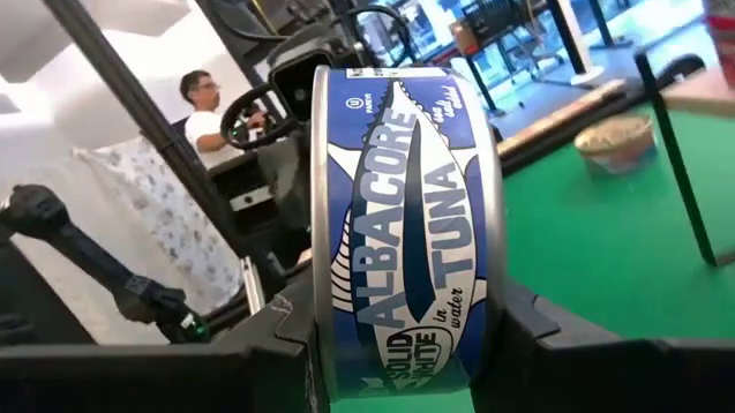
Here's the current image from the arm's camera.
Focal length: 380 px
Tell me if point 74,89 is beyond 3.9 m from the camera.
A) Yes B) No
B
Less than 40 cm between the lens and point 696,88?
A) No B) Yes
B
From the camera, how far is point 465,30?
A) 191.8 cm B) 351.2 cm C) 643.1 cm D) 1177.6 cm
B
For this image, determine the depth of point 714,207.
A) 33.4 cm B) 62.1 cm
A
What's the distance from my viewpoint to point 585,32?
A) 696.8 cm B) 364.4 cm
B
